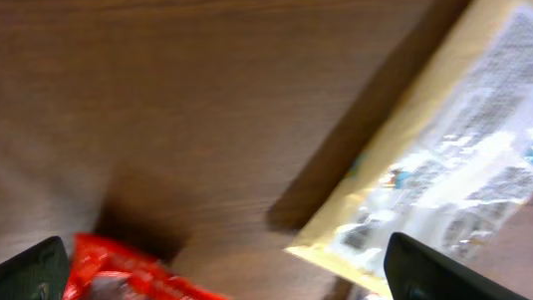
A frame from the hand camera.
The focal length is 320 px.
wrist-cam TCP alignment to the red packet at (133, 282) = Left by 6.0 cm, down by 10.2 cm
the bag at (448, 166) horizontal side vs hand = Right
the bag at (448, 166) observed depth = 20.2 cm
remaining stroke from the gripper tips to the red packet at (133, 282) = 7.4 cm
